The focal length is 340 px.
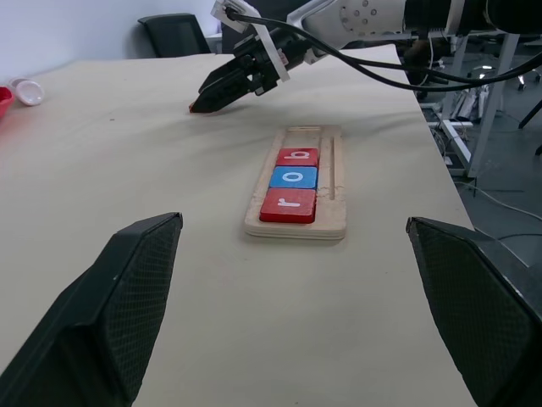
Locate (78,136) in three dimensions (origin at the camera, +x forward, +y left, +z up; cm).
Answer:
(37.0, 21.5, 7.8)

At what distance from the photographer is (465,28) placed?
0.28 metres

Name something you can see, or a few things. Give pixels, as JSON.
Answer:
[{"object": "black chair", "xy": [174, 33]}]

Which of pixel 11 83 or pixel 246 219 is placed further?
pixel 11 83

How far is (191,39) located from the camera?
1.08 meters

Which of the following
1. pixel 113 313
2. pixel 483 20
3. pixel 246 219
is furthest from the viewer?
pixel 483 20

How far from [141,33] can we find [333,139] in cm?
88.5

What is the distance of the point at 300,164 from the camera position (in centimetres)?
24.7

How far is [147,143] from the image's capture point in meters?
0.33

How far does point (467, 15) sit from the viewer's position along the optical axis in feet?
0.91

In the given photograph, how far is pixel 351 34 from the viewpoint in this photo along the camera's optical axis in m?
0.32

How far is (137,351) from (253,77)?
0.33 meters

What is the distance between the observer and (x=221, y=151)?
0.983ft

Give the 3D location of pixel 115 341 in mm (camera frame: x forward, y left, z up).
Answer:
(61, 28, -25)

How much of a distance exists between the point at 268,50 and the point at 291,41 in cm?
2.5

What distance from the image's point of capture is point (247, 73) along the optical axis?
35.3cm

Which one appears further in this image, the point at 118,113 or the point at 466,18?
the point at 118,113

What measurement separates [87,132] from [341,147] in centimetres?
28.6
